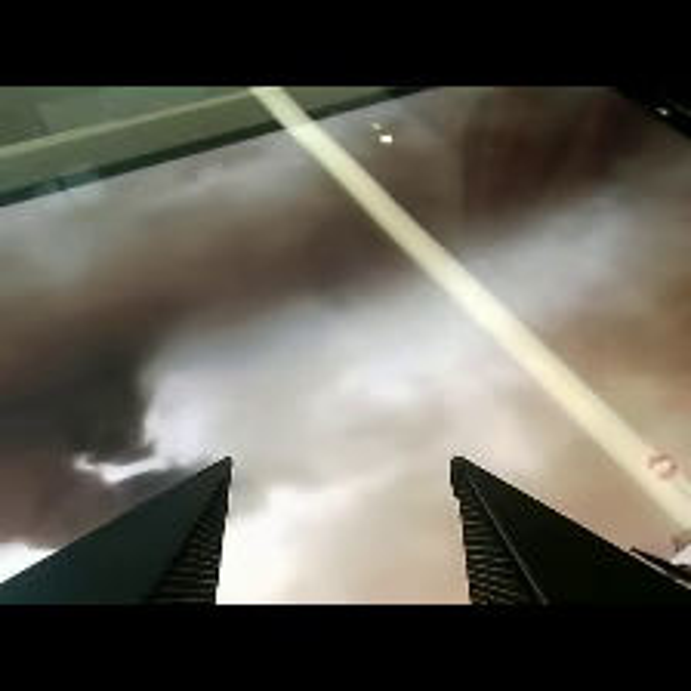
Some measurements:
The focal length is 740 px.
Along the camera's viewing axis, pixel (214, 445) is 40 cm out.
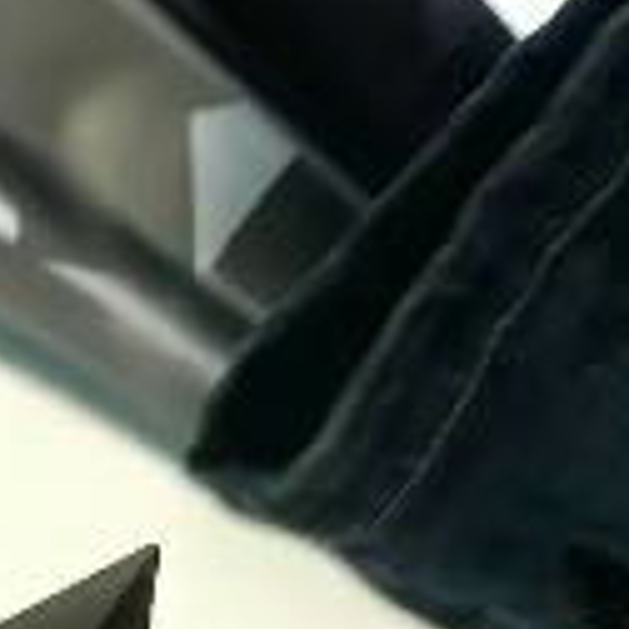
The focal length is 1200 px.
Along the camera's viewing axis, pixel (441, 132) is 18 cm out.
